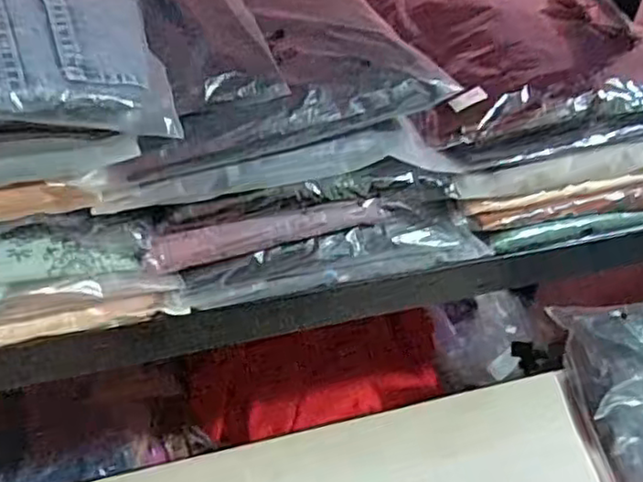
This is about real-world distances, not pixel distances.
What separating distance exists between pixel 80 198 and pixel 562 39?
43.5 centimetres

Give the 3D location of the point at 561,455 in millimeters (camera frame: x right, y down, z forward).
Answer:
(254, 228, 673)

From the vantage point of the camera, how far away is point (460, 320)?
48.06 inches

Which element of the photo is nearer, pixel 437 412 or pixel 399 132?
pixel 399 132

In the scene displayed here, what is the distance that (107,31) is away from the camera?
0.479 m

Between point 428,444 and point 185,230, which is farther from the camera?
point 428,444

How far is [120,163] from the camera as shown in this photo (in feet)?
1.589

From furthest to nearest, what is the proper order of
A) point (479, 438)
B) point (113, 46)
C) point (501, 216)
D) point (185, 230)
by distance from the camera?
point (479, 438)
point (501, 216)
point (185, 230)
point (113, 46)

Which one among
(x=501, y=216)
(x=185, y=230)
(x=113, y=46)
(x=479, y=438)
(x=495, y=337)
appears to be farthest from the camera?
(x=495, y=337)

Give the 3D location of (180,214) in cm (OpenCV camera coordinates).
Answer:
(-10.6, -1.9, 51.9)

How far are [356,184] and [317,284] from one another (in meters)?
0.095

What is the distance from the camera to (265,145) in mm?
500

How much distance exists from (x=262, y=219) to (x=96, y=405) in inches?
27.83

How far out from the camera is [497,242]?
597 millimetres

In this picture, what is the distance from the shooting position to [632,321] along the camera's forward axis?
727 mm

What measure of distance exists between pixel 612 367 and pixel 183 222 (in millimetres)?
491

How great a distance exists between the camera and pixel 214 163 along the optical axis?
19.61 inches

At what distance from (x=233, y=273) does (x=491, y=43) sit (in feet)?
1.046

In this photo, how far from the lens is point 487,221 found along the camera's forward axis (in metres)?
0.583

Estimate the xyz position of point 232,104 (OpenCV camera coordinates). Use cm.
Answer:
(-6.3, -9.7, 49.1)

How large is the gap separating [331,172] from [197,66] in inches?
4.90

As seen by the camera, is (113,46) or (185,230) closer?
(113,46)

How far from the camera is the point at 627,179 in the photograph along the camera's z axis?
0.591 metres
